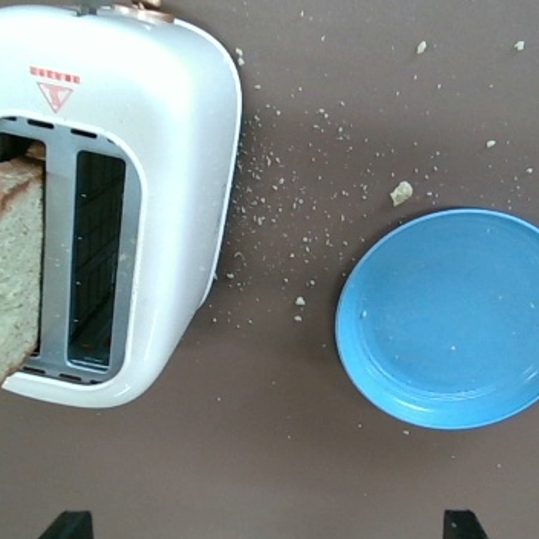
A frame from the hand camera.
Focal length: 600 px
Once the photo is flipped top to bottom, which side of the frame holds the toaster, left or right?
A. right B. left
B
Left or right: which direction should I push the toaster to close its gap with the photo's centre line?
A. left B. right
B
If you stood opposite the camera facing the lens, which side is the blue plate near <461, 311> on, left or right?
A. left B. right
A
